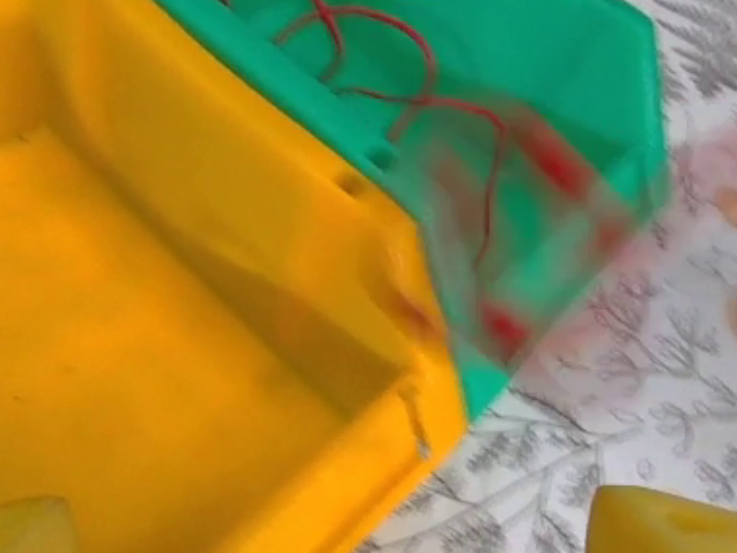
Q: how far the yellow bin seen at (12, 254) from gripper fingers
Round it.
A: 16 cm
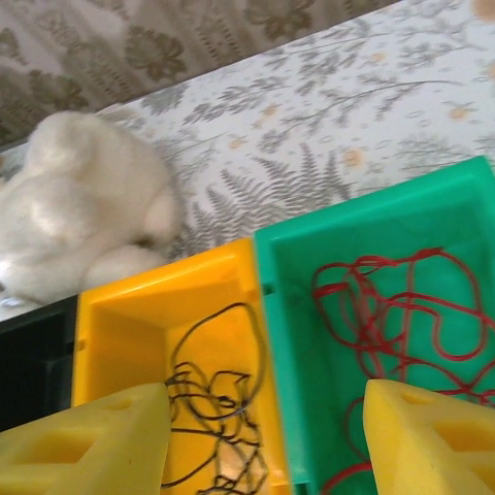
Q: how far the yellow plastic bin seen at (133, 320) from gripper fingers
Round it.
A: 20 cm
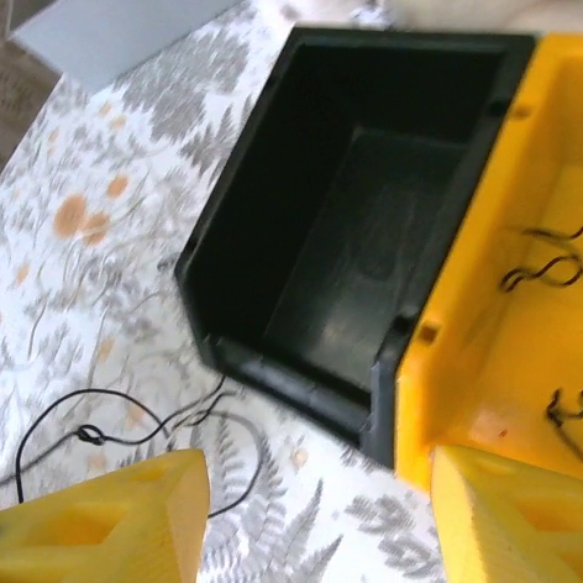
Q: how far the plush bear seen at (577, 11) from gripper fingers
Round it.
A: 22 cm
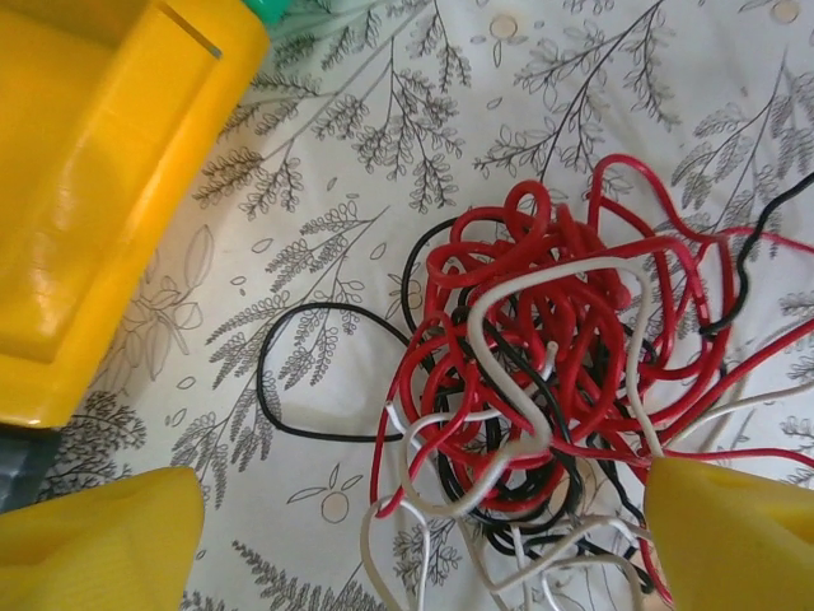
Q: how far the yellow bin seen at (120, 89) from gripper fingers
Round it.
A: 12 cm
